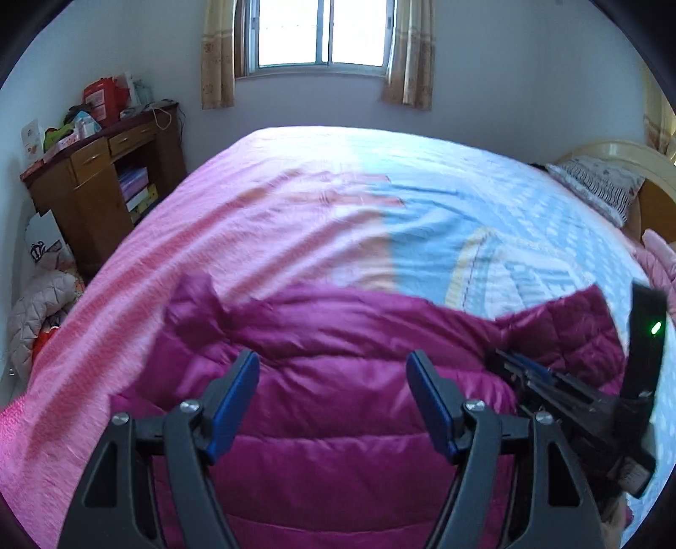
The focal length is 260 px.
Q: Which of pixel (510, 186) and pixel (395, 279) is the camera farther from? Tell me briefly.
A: That's pixel (510, 186).
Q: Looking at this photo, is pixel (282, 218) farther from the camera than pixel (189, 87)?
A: No
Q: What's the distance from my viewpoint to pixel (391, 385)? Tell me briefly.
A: Close to 13.8 cm.
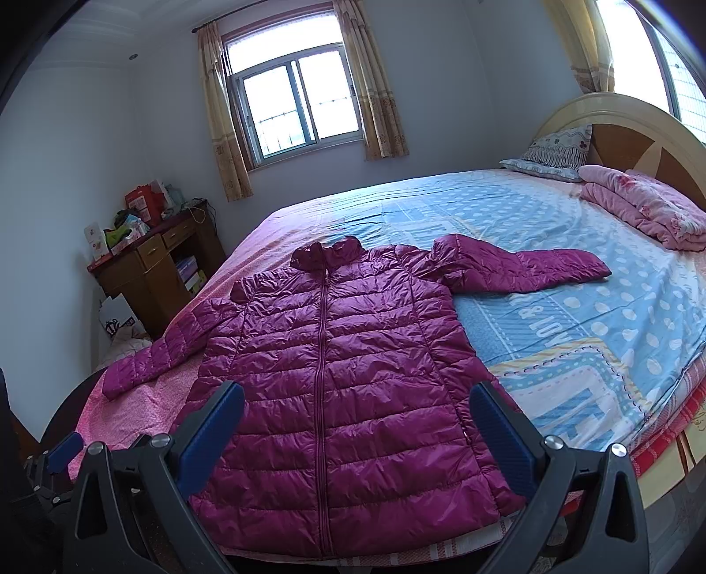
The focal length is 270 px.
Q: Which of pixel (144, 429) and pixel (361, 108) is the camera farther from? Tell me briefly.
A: That's pixel (361, 108).
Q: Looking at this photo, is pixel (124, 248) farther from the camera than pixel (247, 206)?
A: No
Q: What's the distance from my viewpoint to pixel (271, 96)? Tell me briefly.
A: Close to 178.4 cm.
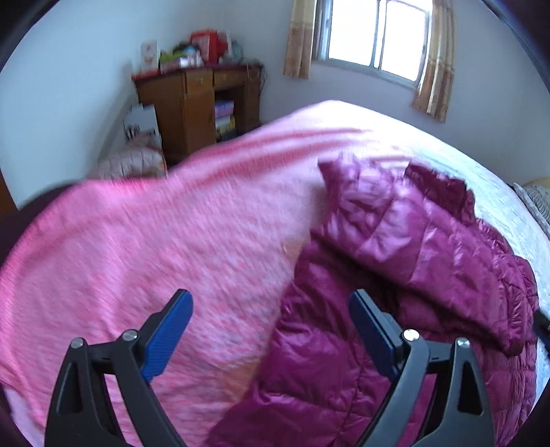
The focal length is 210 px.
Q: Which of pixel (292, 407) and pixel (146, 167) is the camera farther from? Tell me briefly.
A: That's pixel (146, 167).
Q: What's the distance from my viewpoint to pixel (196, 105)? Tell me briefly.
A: Close to 118.5 cm.
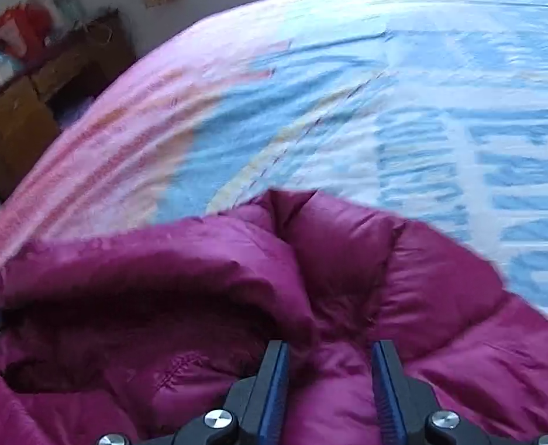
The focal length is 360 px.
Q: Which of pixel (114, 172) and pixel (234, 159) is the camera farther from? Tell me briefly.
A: That's pixel (114, 172).
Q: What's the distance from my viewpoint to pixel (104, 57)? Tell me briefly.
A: Close to 168.0 cm.
